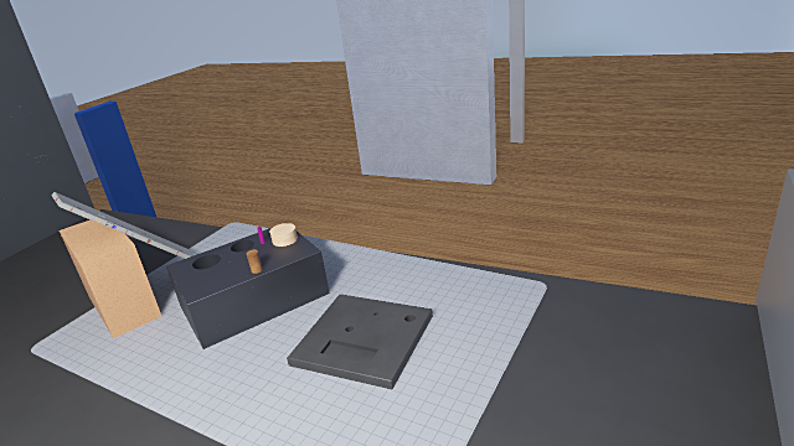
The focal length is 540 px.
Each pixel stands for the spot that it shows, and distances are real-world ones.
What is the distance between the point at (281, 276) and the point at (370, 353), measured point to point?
14 centimetres
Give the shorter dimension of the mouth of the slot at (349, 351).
2 centimetres
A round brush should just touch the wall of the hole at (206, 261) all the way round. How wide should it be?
3 centimetres
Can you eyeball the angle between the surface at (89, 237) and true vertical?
90 deg
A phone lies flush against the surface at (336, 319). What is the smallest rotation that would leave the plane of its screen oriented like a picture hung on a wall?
90 deg
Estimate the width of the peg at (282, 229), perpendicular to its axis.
3 centimetres
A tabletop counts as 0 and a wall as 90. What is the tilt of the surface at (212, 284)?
0 deg
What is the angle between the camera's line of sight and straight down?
63 deg
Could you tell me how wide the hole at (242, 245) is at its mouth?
3 centimetres
